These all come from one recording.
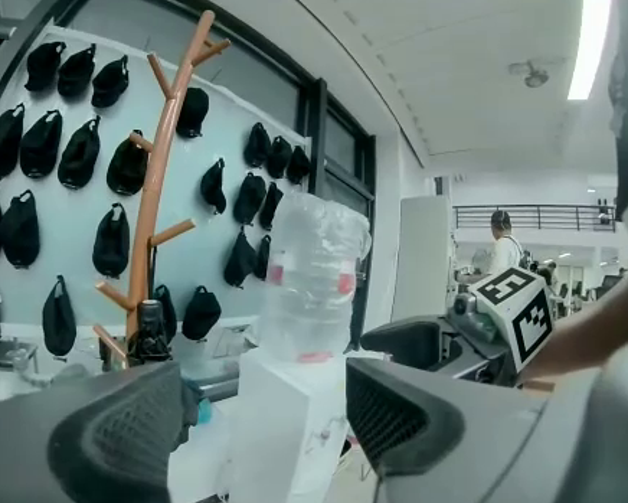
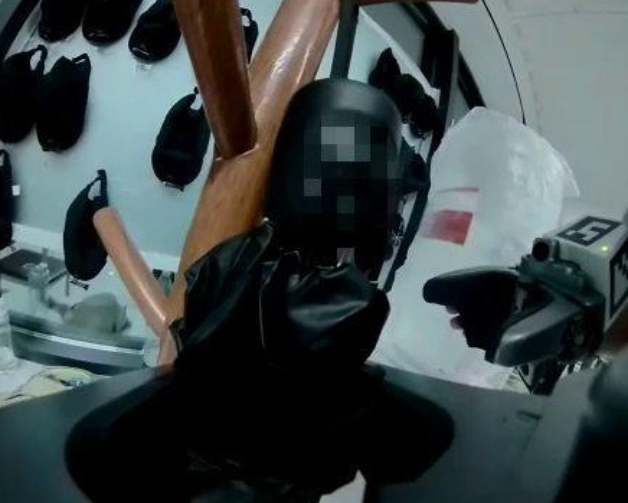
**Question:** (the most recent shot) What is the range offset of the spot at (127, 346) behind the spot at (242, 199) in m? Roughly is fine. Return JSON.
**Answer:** {"answer_m": 0.46}

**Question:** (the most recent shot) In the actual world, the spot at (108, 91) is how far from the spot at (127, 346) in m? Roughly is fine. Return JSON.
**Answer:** {"answer_m": 0.80}

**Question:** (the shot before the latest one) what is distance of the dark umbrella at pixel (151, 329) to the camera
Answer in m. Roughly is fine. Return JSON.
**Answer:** {"answer_m": 0.26}

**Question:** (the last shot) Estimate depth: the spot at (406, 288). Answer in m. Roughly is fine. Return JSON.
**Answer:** {"answer_m": 0.40}

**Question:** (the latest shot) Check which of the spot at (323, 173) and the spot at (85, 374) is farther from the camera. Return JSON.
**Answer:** {"answer": "spot at (85, 374)"}

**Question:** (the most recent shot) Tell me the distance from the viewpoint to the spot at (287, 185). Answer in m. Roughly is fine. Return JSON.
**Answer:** {"answer_m": 0.10}

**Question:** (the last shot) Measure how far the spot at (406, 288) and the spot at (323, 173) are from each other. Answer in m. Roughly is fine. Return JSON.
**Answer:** {"answer_m": 0.36}

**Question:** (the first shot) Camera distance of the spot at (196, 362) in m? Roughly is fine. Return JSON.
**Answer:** {"answer_m": 0.92}

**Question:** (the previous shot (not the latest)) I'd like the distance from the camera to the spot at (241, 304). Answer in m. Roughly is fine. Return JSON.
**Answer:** {"answer_m": 1.09}

